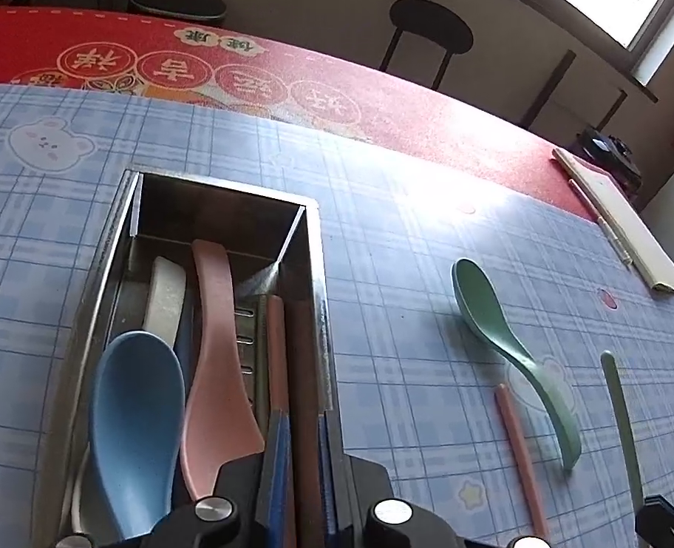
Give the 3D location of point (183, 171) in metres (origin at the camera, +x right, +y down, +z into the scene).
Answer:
(-0.095, -0.065, 0.269)

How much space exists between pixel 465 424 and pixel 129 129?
0.915 ft

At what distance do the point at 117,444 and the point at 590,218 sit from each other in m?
0.57

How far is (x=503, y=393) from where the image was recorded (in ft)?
0.80

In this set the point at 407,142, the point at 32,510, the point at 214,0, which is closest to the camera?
the point at 32,510

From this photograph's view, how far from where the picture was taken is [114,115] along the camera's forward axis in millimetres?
281

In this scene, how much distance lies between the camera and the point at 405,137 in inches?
16.72

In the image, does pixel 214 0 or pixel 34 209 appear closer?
pixel 34 209

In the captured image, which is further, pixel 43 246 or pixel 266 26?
pixel 266 26

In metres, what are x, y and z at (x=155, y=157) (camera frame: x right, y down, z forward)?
(-0.114, -0.076, 0.267)

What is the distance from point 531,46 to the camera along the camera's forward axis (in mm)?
1239

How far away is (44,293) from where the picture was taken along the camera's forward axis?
6.93 inches

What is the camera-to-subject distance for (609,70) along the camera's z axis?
132.0 cm

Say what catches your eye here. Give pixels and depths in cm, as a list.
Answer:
- red tablecloth [22, 43]: 31.1 cm

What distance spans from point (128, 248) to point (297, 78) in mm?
296

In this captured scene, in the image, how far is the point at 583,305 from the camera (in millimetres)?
361

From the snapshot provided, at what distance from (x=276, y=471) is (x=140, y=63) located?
37.9 cm

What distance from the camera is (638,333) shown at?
38.1 centimetres
